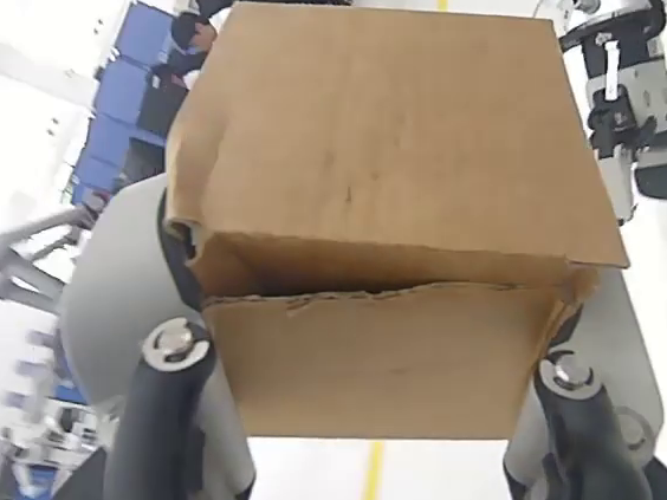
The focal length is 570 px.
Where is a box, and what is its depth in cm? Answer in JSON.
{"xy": [390, 200], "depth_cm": 10.1}
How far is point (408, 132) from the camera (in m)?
0.113
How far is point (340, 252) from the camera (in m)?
0.097
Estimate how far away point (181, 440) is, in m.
0.077
